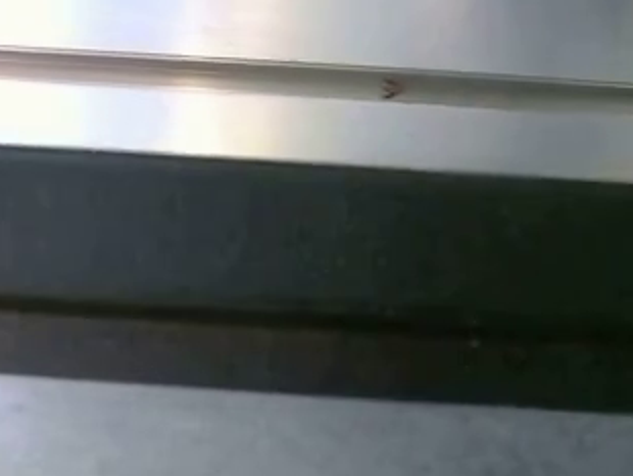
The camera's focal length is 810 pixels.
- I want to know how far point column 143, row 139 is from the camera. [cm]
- 23.4 cm
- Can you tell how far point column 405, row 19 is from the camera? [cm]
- 23.3 cm
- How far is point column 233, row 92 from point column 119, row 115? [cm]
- 3.2 cm
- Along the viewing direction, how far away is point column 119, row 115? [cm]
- 23.6 cm
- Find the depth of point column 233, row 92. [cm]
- 23.5 cm
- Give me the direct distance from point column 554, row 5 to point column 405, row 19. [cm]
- 4.3 cm
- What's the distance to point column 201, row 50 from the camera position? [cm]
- 23.7 cm
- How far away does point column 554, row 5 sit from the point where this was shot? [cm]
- 23.0 cm
